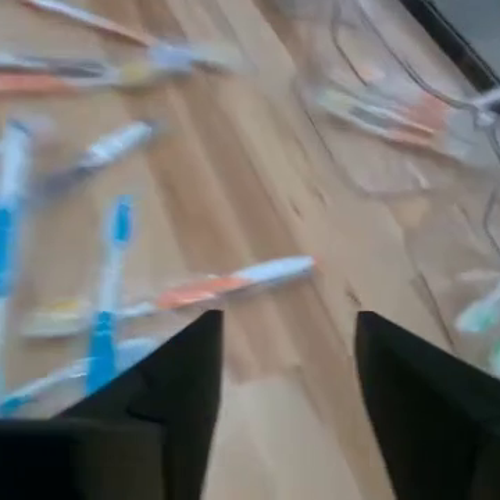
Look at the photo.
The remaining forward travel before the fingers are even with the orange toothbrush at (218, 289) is 6.1 inches.
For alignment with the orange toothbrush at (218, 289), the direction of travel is left.
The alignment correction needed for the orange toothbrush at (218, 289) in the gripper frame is 1.1 inches to the left and 2.5 inches down.
